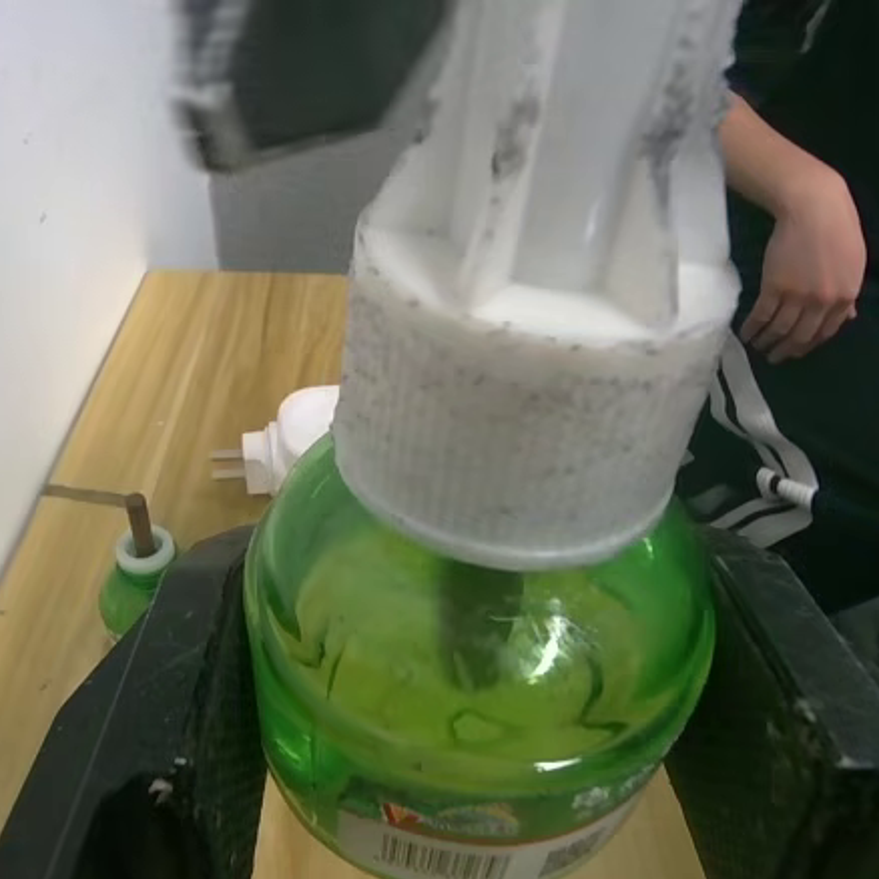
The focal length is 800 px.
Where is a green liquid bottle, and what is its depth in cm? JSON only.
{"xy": [466, 721], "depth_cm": 6.1}
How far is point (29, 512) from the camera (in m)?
0.369
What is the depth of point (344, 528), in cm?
6.2
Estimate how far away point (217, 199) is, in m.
0.722
